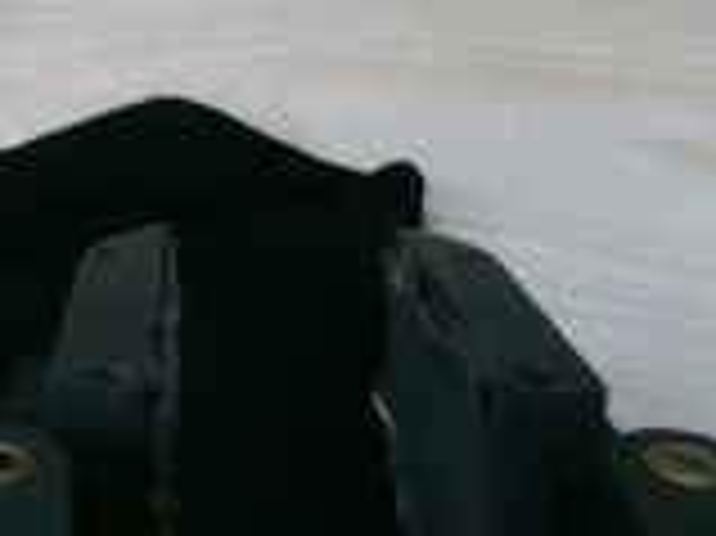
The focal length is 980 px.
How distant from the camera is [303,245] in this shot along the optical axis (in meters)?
0.167

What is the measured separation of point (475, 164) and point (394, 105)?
0.065ft

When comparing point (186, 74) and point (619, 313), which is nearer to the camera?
point (619, 313)

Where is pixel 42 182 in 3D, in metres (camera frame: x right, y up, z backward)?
(-0.060, 0.016, -0.178)

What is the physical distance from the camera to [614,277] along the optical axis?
0.576 ft

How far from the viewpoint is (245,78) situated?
0.198 metres

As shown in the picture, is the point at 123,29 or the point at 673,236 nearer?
the point at 673,236

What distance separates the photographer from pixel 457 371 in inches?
3.32

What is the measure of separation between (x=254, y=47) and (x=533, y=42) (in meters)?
0.055

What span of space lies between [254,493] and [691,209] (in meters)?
0.091

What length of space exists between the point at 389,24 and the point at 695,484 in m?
0.143

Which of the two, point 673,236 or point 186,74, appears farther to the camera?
point 186,74

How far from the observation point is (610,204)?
0.181m

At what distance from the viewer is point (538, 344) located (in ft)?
0.277

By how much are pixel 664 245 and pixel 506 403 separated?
0.356 feet

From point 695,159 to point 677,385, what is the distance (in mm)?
41

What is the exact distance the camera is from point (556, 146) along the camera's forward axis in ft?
0.610

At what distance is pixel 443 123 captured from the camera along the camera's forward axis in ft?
0.622

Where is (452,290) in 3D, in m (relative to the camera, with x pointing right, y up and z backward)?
(0.008, -0.002, -0.094)

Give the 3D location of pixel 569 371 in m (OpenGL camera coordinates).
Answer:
(0.016, -0.008, -0.080)

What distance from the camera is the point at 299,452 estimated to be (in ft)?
0.482
